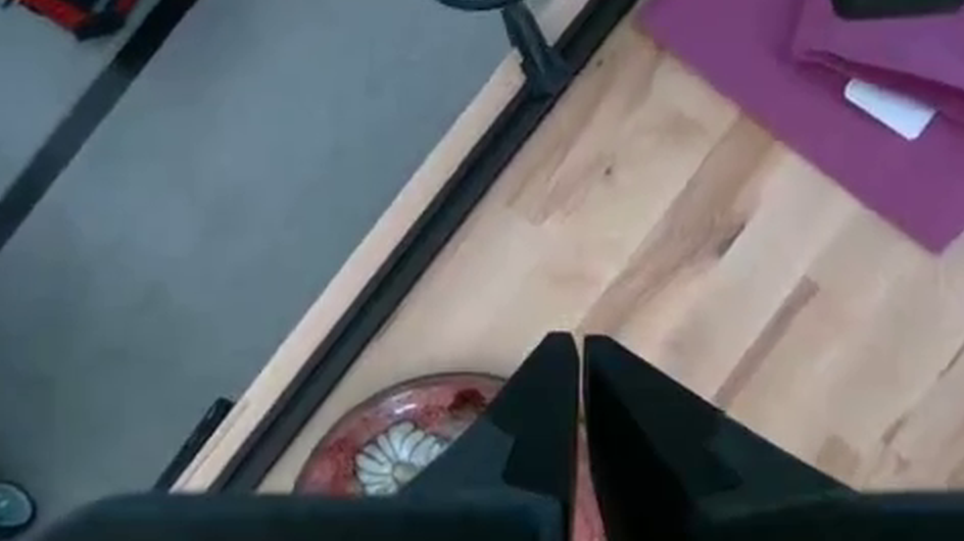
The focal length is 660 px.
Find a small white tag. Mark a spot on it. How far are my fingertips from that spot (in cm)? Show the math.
Where the fingertips would meet: pixel (589, 369), depth ≈ 11.0 cm
Small white tag: pixel (897, 111), depth ≈ 39.2 cm
Forward = object depth - fingertip depth = 39.2 - 11.0 = 28.2 cm
Right of the fingertips ≈ 21.1 cm
Down from the fingertips ≈ -10.4 cm
Distance = sqrt(forward^2 + right^2 + down^2) = sqrt(28.2^2 + 21.1^2 + (-10.4)^2) = 36.7 cm
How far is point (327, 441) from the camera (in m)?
0.390
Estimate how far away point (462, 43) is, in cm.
128.7
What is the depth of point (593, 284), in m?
0.404
